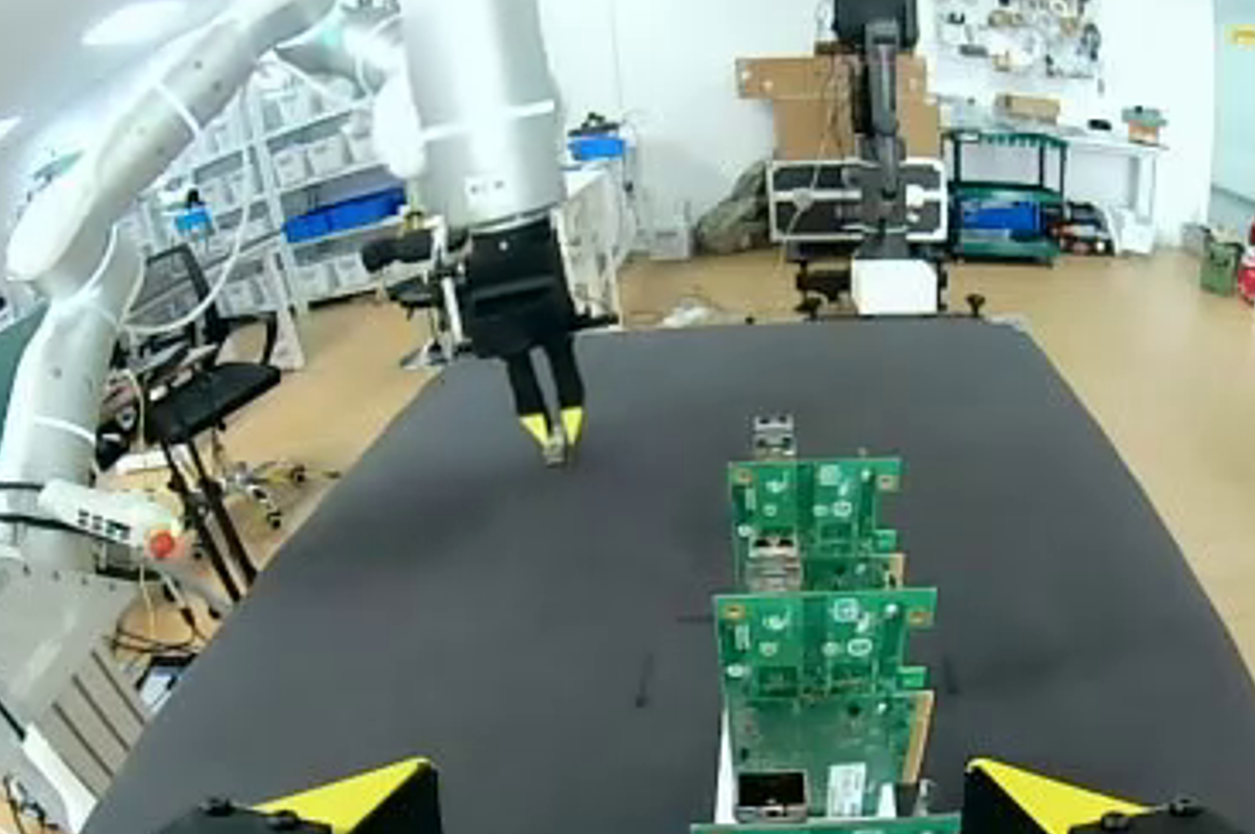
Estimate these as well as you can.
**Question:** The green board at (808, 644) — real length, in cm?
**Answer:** It measures roughly 6 centimetres.

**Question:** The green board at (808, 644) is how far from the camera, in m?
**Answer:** Looks like 0.22 metres.

